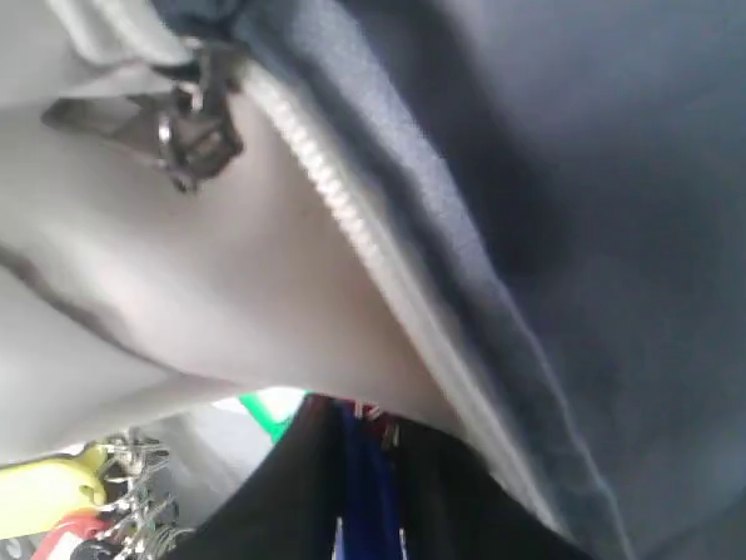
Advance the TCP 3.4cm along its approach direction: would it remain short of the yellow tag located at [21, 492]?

yes

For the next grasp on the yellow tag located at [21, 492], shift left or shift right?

left

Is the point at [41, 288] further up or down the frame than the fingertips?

up

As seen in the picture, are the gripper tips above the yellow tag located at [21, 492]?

yes

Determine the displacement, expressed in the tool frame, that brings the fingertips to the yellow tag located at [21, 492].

left: 9.9cm, down: 5.2cm, forward: 4.6cm

